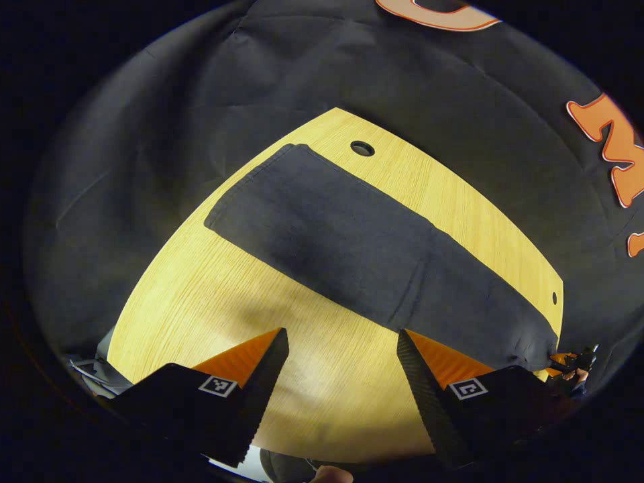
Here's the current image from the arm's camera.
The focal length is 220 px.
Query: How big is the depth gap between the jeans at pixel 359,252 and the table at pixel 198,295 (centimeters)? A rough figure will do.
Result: 8 cm
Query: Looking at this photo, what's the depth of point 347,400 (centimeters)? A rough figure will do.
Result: 20 cm
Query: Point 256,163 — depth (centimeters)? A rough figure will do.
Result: 32 cm
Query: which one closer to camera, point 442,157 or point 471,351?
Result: Point 471,351
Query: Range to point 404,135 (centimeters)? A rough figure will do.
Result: 45 cm
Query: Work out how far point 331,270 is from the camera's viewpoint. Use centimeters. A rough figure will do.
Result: 28 cm
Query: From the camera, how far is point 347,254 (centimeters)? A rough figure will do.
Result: 30 cm
